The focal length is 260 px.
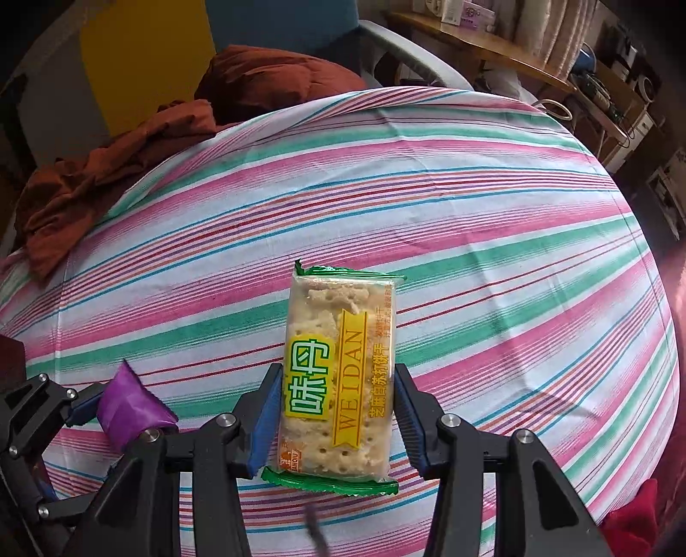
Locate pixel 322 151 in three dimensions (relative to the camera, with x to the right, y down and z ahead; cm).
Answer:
(-1.2, -12.2, 19.2)

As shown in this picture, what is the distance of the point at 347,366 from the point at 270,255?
91 millimetres

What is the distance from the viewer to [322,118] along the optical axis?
0.20 metres

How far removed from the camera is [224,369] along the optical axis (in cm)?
13.9

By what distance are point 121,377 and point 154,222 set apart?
5.07 inches

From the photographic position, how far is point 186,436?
7.0cm

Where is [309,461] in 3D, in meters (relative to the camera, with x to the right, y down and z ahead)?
(-0.011, 0.068, 0.096)

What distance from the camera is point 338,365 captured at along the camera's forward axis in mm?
108

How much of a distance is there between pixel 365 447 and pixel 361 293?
68 mm

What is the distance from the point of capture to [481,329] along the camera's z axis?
0.475ft

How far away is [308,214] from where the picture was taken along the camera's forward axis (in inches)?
6.78

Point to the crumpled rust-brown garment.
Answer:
[107, 172]

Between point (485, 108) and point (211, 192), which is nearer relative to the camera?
point (211, 192)

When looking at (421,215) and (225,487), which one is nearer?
(225,487)

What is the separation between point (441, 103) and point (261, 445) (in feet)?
1.06

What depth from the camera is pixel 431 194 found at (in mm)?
178

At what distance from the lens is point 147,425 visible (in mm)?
101

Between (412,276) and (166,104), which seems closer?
(412,276)
